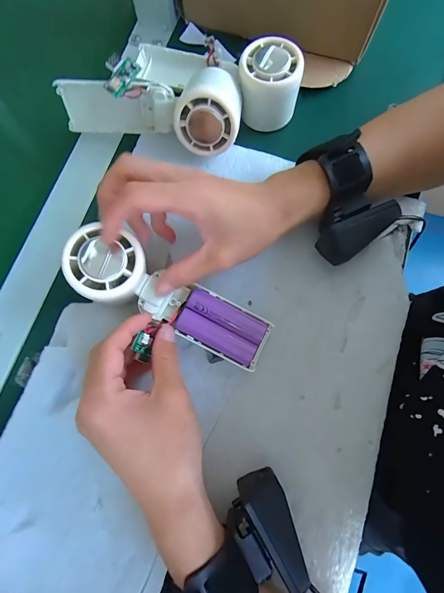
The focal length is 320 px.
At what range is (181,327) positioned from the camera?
9.72 inches

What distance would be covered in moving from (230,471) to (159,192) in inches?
8.00

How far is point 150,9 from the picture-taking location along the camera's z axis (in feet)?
1.105

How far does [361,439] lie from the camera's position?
249 millimetres

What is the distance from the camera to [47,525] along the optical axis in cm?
23.3

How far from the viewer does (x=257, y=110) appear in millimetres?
299

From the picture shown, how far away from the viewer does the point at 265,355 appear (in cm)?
26.9

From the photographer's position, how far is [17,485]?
9.41 inches

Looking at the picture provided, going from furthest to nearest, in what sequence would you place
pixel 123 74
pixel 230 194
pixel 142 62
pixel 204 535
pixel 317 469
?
pixel 142 62 → pixel 123 74 → pixel 317 469 → pixel 230 194 → pixel 204 535

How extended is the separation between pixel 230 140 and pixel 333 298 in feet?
0.546

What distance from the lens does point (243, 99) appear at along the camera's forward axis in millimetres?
291

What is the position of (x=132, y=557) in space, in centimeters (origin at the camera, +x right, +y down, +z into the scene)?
(-6.6, 19.1, 23.3)

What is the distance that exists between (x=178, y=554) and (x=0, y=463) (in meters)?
0.158

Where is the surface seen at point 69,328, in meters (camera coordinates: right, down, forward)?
(-0.130, 0.028, 0.271)

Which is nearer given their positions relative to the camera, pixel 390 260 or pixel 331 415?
pixel 331 415

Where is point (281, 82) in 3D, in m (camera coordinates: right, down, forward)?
(0.050, -0.182, 0.270)

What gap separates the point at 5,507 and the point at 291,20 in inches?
19.52

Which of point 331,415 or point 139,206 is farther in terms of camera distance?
point 331,415

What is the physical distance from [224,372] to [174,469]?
93 millimetres

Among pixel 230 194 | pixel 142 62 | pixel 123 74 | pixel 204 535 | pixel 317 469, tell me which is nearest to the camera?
pixel 204 535

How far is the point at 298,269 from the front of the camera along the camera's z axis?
28.2 cm

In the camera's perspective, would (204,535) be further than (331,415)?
No

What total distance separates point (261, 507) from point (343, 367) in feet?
0.399
